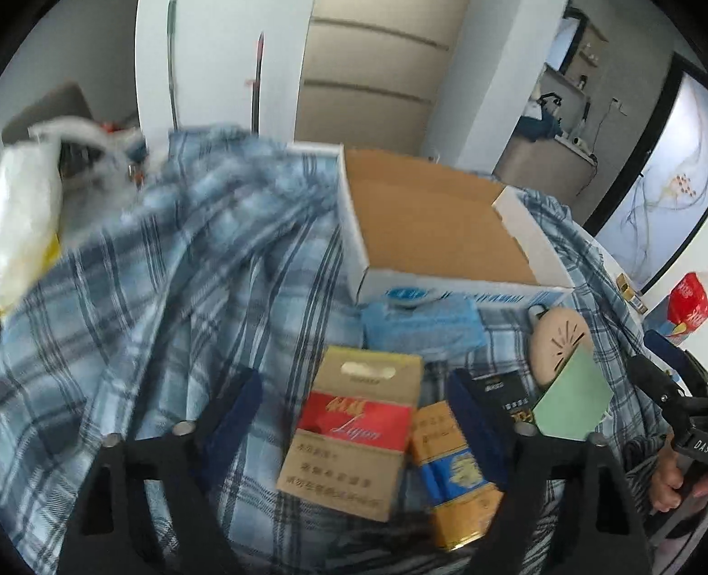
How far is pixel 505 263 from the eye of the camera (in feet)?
0.927

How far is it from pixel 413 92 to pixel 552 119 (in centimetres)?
80.5

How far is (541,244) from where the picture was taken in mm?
277

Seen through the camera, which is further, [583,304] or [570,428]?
[583,304]

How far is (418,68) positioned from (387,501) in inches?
44.41

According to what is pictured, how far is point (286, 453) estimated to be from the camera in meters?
0.129

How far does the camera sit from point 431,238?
0.273 meters

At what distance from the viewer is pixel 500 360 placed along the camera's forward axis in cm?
20.1

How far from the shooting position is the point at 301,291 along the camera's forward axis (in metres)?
0.200

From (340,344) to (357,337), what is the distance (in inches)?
0.56

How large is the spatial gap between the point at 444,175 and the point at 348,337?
0.247m

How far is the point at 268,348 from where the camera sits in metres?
0.159

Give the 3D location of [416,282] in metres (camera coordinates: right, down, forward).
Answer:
(0.042, -0.004, 0.184)

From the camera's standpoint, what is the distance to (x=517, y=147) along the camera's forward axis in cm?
115.3

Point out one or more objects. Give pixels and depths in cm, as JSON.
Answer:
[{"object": "red pack", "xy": [355, 426], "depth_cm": 12.2}]

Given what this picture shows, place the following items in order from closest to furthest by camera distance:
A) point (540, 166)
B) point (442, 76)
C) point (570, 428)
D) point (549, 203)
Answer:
point (570, 428) → point (549, 203) → point (442, 76) → point (540, 166)

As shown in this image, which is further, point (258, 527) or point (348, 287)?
point (348, 287)

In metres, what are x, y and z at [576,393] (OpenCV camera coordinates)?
(0.184, 0.085, 0.164)
